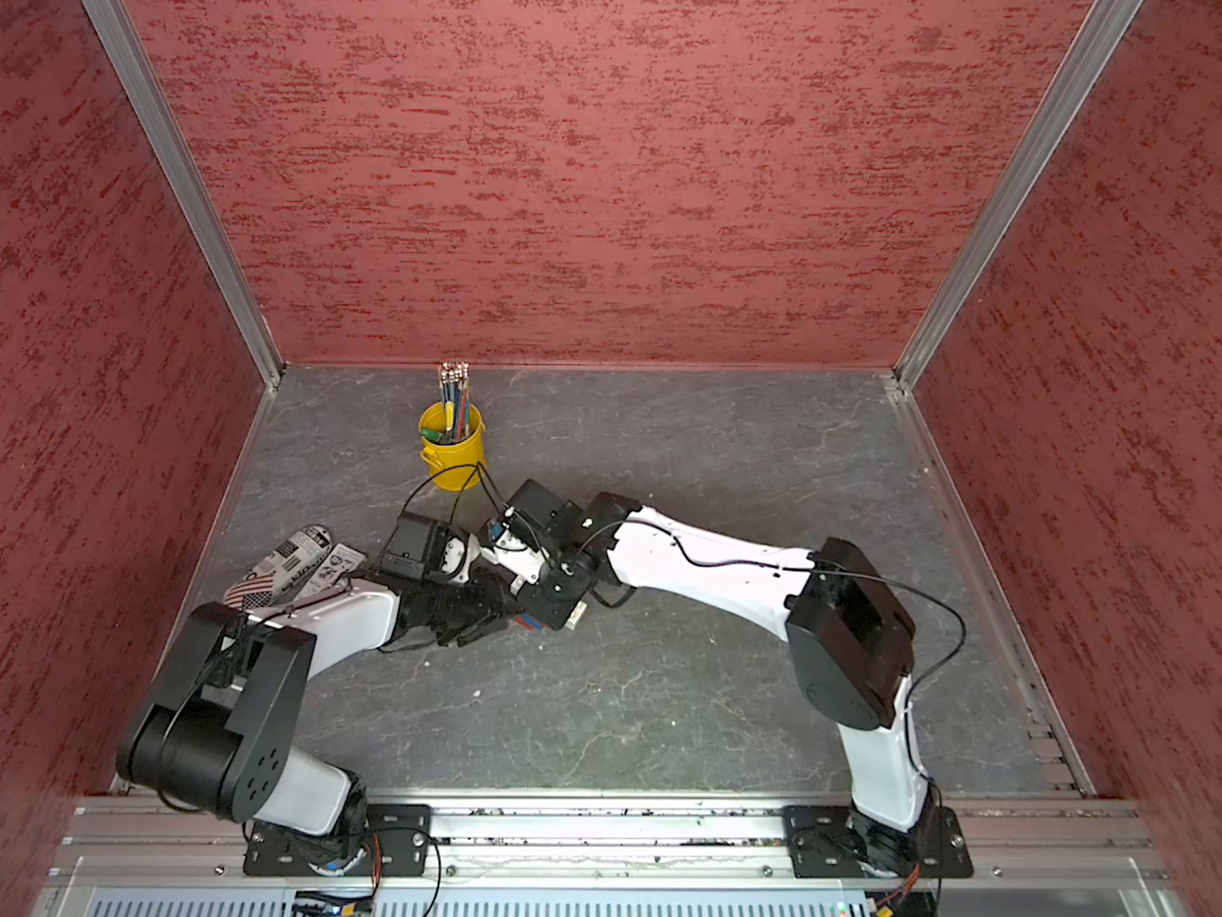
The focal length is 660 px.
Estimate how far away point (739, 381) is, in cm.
122.8
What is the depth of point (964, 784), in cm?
80.2
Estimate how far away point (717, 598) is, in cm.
56.4
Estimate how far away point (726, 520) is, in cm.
104.1
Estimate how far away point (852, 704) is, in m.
0.507
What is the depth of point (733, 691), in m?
0.870
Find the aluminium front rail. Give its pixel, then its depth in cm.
(480, 845), 76.9 cm
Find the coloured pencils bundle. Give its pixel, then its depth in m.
(456, 390), 0.977 m
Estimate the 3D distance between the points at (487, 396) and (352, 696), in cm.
54.6
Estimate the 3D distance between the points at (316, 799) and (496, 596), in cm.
28.7
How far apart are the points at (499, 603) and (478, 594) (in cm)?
2.9
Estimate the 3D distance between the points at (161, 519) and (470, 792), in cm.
56.6
